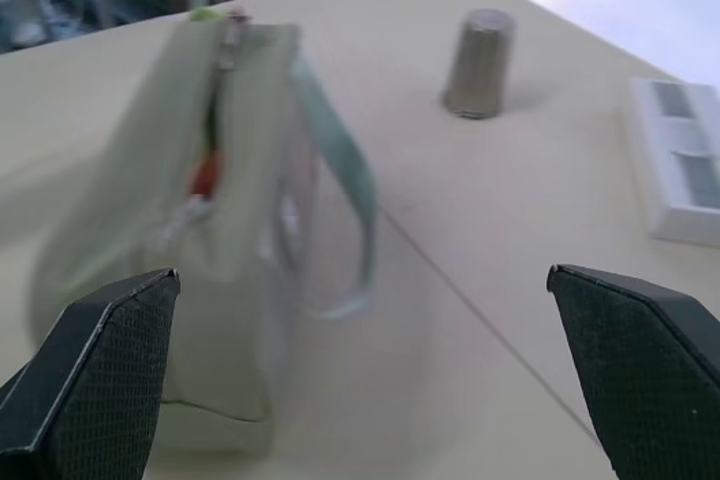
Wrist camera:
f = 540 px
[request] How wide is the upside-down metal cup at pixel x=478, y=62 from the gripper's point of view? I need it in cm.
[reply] About 4.8 centimetres
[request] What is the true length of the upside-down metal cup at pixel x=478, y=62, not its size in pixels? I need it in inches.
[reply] About 3.8 inches
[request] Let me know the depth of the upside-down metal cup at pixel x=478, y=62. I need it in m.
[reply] About 0.487 metres
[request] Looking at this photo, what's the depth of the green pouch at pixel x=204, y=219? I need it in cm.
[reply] About 23.3 centimetres
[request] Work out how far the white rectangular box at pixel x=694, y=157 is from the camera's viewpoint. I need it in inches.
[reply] About 16.9 inches
